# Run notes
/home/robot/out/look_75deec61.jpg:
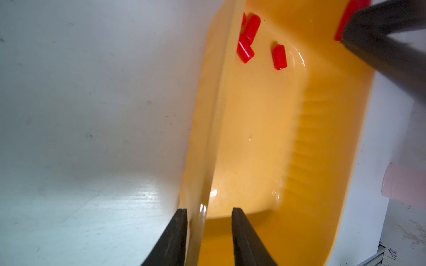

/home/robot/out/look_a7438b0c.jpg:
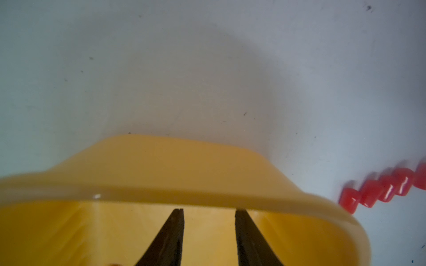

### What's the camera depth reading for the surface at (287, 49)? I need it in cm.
It's about 9.4 cm away.

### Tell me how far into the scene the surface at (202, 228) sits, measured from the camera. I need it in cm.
The depth is 13.2 cm.

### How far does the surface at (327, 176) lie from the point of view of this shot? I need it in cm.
The depth is 13.1 cm.

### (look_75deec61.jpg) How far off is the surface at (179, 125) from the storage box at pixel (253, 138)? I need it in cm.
~8.4 cm

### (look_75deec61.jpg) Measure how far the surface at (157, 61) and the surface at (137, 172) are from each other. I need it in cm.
Straight line: 8.3 cm.

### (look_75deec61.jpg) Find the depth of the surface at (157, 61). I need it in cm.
The depth is 11.4 cm.

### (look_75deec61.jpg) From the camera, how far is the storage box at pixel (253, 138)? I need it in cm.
About 16.5 cm.

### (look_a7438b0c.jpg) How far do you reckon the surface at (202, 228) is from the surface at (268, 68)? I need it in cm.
Best guess: 13.2 cm.

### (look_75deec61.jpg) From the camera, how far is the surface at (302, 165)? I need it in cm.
I'd say 18.2 cm.

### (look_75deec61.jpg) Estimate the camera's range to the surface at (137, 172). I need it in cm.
Looks like 11.9 cm.

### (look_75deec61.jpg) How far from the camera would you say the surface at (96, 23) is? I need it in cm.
Roughly 9.6 cm.

